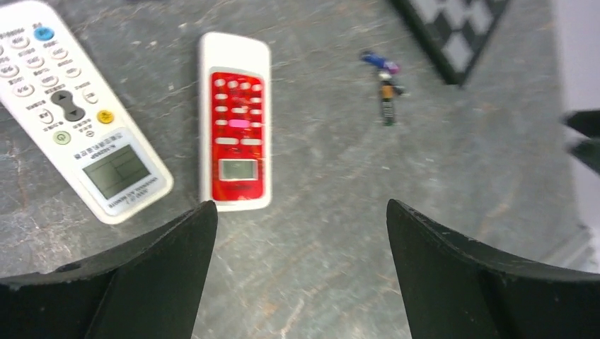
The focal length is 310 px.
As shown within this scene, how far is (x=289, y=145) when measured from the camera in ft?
0.886

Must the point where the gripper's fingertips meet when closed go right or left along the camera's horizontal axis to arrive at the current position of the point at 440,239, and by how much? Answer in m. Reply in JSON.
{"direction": "right", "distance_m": 0.044}

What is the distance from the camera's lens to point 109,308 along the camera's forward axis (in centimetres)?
6.5

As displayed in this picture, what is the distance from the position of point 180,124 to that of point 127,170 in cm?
5.4

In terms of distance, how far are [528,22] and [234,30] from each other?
19.85 inches

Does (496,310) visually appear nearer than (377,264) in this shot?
Yes

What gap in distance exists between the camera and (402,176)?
0.340m

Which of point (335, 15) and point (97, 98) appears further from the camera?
point (335, 15)

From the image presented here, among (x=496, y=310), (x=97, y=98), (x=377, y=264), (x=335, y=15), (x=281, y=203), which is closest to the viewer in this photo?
(x=496, y=310)

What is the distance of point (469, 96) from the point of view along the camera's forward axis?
0.406 metres

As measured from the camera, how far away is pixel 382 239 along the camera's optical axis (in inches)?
12.72

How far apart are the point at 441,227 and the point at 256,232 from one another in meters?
0.173

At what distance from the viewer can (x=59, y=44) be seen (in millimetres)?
172

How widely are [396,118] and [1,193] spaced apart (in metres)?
0.328

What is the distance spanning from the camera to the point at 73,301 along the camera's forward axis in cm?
5.5

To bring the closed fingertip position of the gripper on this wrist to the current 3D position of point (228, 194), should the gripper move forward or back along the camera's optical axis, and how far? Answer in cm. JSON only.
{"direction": "forward", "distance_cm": 7.7}

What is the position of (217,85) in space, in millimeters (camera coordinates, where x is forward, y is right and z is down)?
(223, -64, -62)

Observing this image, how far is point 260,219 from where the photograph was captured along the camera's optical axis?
256 millimetres

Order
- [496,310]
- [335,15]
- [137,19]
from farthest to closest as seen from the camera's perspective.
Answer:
[335,15], [137,19], [496,310]

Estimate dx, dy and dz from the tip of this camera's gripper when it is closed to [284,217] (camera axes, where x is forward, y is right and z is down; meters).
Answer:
(0.118, -0.016, 0.022)

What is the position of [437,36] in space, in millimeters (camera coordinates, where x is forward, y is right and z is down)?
(342, 149, -151)

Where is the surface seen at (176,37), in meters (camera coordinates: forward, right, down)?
(0.225, -0.095, -0.099)

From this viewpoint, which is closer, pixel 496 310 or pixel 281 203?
pixel 496 310

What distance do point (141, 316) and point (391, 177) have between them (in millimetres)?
289

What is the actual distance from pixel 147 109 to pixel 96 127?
0.040 m

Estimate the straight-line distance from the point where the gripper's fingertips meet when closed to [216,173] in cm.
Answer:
9.7

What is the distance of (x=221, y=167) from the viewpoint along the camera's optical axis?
22.3 cm
